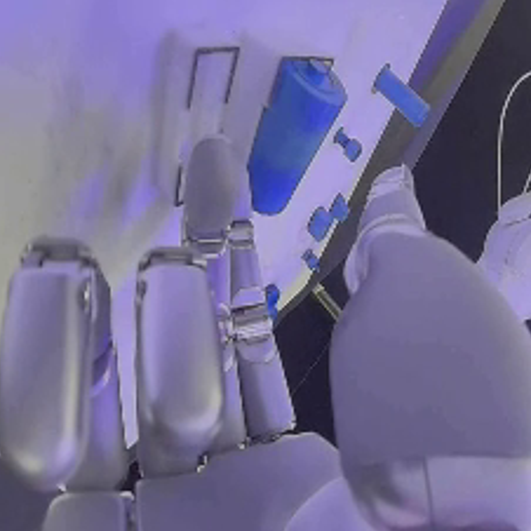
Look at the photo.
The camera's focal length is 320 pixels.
Do you know how wide the blue cylinder is in inches? No need to be exact. Answer in a sentence. Answer: It's about 1 inch across.
